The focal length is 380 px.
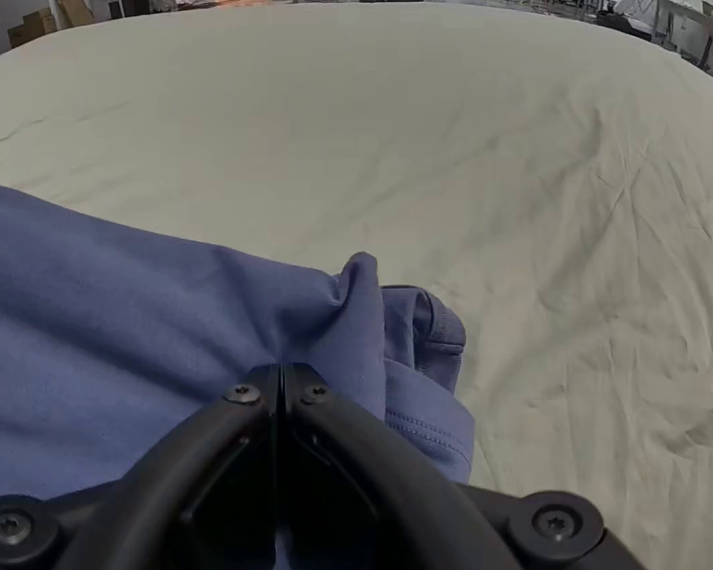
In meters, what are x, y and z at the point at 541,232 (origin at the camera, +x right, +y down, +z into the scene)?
(0.103, -0.024, 0.199)

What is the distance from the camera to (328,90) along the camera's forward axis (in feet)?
1.04

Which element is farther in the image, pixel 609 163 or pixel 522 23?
pixel 522 23

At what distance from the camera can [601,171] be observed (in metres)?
0.24

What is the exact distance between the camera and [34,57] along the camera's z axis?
1.872ft

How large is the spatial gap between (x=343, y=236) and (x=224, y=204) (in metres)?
0.07

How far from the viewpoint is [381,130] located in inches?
10.49

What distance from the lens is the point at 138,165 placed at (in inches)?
9.11

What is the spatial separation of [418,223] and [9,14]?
6.69m

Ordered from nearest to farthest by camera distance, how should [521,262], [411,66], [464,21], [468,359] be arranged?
[468,359] < [521,262] < [411,66] < [464,21]

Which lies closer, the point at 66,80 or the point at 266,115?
the point at 266,115

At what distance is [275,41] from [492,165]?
39.9 cm

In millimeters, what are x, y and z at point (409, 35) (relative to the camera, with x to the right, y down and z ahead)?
(91, -358, 480)

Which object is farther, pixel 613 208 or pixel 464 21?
pixel 464 21

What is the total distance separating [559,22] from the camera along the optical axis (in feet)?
2.35

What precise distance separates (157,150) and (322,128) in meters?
0.13

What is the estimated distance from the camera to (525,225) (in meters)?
0.20

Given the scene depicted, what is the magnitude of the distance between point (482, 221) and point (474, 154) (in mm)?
70

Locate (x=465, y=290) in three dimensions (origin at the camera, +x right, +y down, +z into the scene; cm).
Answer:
(5.0, 0.4, 17.4)

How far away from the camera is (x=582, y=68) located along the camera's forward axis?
410 millimetres

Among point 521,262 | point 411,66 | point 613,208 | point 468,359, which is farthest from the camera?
point 411,66

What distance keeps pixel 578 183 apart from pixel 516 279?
4.30 inches

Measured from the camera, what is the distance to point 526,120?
11.22 inches
